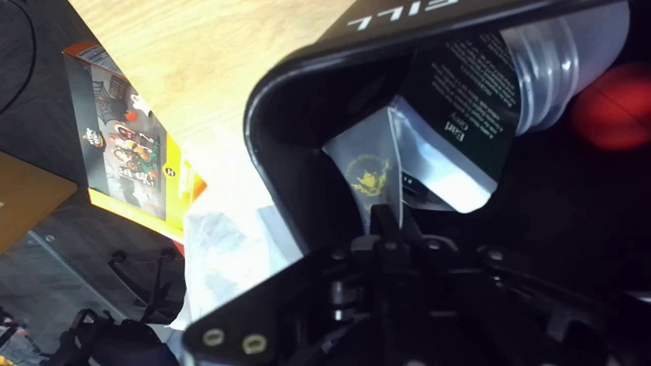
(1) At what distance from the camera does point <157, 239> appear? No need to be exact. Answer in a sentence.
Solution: Looking through the camera, point <157, 239> is about 193 cm away.
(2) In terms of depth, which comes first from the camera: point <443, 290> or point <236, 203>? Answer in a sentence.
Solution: Between point <443, 290> and point <236, 203>, the one that comes first in depth is point <443, 290>.
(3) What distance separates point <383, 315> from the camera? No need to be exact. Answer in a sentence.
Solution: By my estimate, point <383, 315> is 9 cm from the camera.
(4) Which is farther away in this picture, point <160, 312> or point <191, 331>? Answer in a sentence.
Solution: Checking point <160, 312> against point <191, 331>, the farther from the camera turns out to be point <160, 312>.
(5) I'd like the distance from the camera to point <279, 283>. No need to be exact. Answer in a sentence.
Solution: The camera sees point <279, 283> at a depth of 10 cm.
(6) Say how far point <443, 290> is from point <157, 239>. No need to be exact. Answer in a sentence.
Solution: The segment joining point <443, 290> and point <157, 239> has a length of 205 cm.
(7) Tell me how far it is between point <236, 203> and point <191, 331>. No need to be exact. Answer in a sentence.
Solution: Point <236, 203> and point <191, 331> sit about 35 cm from each other.
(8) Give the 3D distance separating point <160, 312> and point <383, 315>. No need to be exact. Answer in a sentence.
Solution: distance from point <160, 312> to point <383, 315> is roughly 242 cm
